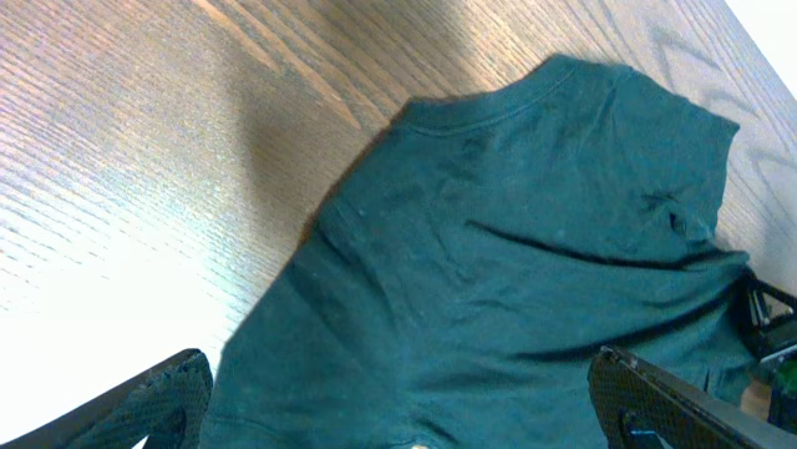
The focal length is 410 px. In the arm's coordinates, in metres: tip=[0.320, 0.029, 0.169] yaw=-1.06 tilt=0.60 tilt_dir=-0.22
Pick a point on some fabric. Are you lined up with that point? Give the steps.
Fabric: at (511, 250)
Going straight down, the gripper lands at: (283, 269)
Offset right in the image ≈ 0.179 m
Offset up in the image ≈ 0.008 m
Image right, in the arm's axes = (cos(yaw), sin(yaw)) = (cos(-1.06), sin(-1.06)) = (0.489, -0.872)
Image up, in the arm's axes = (-sin(yaw), cos(yaw)) = (0.872, 0.489)
Move = offset right * image right + offset up * image up = 0.179 * (0.489, -0.872) + 0.008 * (0.872, 0.489) = (0.095, -0.152) m
Goal = tip + move = (0.320, 0.029) + (0.095, -0.152) = (0.415, -0.123) m
Length of the move = sqrt(0.095^2 + (-0.152)^2) = 0.179 m
Lined up (within 0.02 m)? 0.179 >= 0.02, so no
